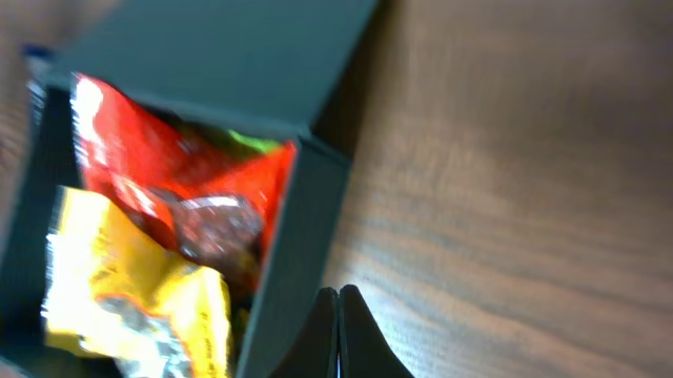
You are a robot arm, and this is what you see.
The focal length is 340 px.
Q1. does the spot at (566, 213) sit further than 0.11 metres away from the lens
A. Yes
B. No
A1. A

